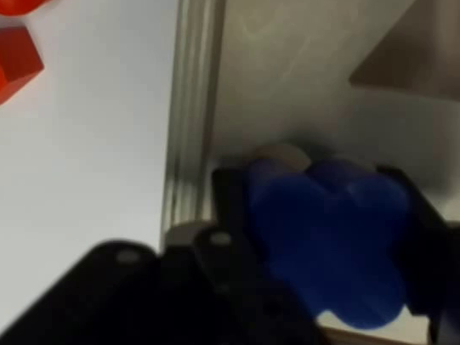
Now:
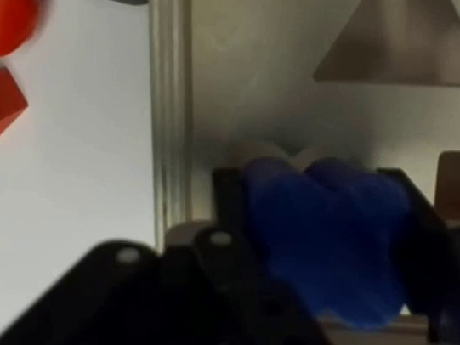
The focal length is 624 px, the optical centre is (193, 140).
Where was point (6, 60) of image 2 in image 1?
[25, 20]
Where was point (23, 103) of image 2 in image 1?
[39, 65]
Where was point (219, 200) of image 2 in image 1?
on the gripper
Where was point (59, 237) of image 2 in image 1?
[62, 206]
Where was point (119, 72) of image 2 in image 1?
[140, 45]
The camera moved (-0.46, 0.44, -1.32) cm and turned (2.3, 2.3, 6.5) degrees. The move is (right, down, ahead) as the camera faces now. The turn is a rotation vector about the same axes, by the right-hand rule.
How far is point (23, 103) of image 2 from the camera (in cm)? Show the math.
Same point in image 1: (39, 65)
Lens distortion: small
Without the rotation = (39, 65) rotated by (-2.3, -2.3, -6.5) degrees = (7, 109)
Parallax in x = 7 - 23 = -16 px
Pixels from centre = 7 - 193 = -186 px
Depth = (focal length * move right - pixels from centre * move ahead) / parallax = (624 * (-0.46) - (-186) * (-1.32)) / (-16) = (-287.04 - 245.52) / (-16) = -532.56 / (-16) = 33.3 cm
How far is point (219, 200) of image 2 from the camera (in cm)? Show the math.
Same point in image 1: it moves with the camera, so can't triangulate
Estimated depth: about 14.4 cm
